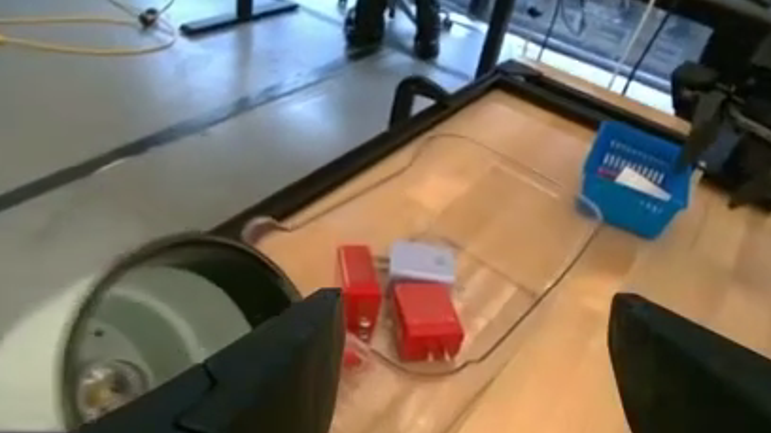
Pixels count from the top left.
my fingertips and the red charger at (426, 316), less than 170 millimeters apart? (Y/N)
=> N.
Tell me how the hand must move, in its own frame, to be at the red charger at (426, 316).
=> Left: 5 millimeters, down: 180 millimeters and forward: 315 millimeters.
